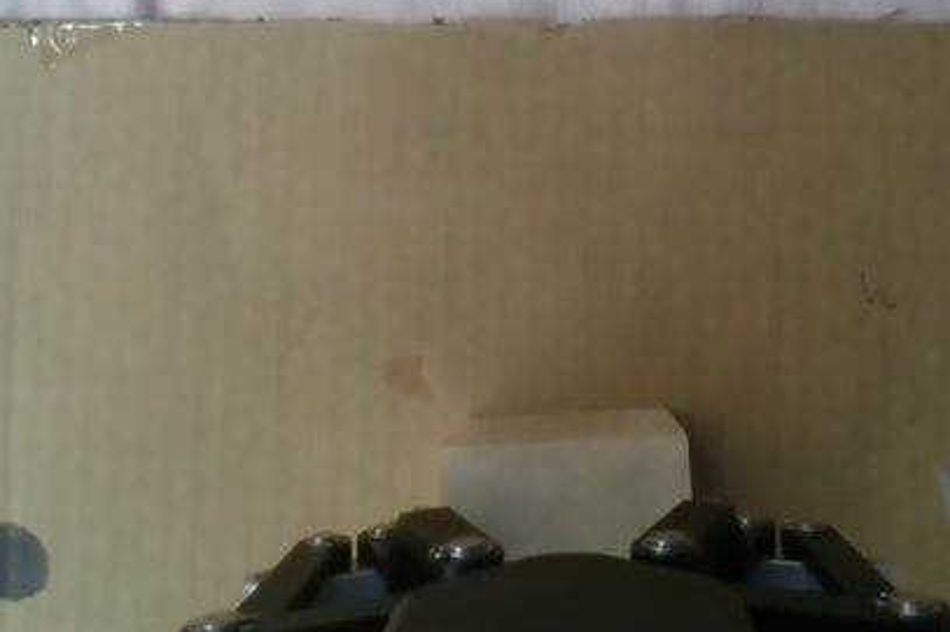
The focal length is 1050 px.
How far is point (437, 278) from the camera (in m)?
0.31
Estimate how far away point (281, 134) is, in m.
0.31
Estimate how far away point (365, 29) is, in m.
0.31
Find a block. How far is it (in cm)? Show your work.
Location: (561, 479)
Opposite edges: (441, 492), (690, 477)
Size in pixels = √((690 − 441)² + (492 − 477)²) = 249 px
Actual size ≈ 5.0 cm
Depth = focal length × actual size / size in pixels = 1050 × 5.0 / 249 = 21.1 cm
